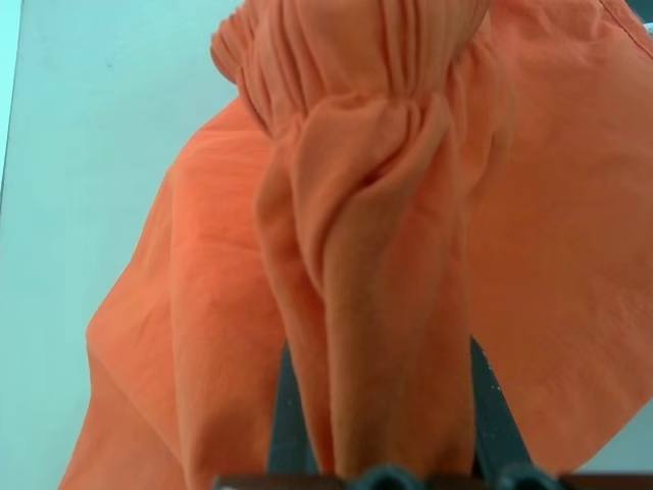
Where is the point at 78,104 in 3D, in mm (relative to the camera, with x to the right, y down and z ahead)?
(-176, -101, 283)

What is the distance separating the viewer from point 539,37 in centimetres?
15.3

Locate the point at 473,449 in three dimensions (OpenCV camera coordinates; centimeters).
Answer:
(2.4, 3.3, 6.4)

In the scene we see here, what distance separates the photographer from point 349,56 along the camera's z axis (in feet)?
0.239

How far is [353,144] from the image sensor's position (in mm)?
67

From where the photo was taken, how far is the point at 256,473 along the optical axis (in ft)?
0.236

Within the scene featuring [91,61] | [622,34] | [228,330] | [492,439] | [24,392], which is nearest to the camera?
[492,439]

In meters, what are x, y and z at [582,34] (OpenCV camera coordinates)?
(0.098, -0.082, 0.153)

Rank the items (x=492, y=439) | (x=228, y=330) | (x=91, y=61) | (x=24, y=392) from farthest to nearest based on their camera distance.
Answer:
(x=91, y=61), (x=24, y=392), (x=228, y=330), (x=492, y=439)

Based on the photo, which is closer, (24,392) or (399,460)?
(399,460)

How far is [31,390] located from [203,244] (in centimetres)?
18.6

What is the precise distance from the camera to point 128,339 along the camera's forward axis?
12.5 centimetres

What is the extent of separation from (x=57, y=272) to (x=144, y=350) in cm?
16.2

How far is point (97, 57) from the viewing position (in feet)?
0.969

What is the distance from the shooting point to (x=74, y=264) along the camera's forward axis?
0.786 feet

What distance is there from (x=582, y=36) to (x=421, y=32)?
0.118m

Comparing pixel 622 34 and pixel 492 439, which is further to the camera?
pixel 622 34

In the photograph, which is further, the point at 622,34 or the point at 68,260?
the point at 68,260

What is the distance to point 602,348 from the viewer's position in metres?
0.120

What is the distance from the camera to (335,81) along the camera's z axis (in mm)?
73

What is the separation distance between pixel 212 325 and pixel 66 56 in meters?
0.312
